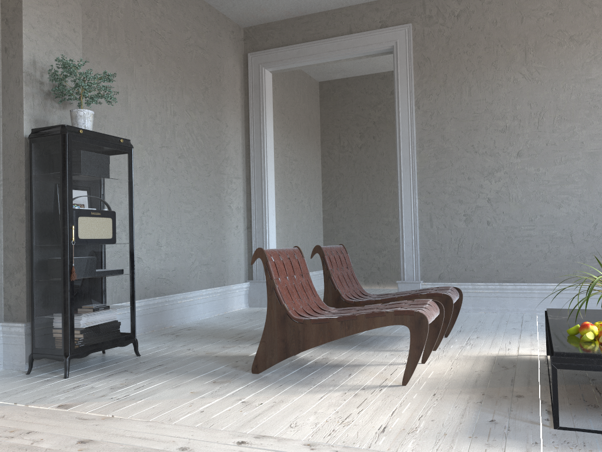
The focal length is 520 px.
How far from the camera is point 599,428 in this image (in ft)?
6.51

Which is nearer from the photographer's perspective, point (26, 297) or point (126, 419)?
point (126, 419)

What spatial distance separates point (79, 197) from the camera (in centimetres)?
310

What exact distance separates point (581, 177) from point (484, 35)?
1.67 m

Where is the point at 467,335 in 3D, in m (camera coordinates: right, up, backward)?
(1.08, -0.83, -3.92)

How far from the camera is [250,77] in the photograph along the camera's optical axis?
20.1ft

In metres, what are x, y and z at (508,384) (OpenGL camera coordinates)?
(0.92, -0.79, -2.61)

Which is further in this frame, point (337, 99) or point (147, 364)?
point (337, 99)

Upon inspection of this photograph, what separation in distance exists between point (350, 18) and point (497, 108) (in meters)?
1.89

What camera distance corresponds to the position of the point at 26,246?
3.23 meters

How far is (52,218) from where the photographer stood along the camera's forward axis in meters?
3.05

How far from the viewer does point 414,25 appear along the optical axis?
17.8 ft

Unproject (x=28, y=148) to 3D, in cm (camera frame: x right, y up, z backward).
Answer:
(-185, 49, -327)

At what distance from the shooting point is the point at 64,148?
119 inches

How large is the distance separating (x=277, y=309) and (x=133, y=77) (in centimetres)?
269

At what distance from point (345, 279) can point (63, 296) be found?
1.90 m

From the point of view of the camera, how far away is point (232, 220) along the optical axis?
230 inches

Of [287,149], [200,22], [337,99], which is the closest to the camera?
[200,22]

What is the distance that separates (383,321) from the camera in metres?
2.68

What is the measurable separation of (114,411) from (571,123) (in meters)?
4.47

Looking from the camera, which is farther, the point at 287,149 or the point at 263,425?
the point at 287,149

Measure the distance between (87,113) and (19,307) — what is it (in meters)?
1.28

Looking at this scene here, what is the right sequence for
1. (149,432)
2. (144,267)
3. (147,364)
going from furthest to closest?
1. (144,267)
2. (147,364)
3. (149,432)
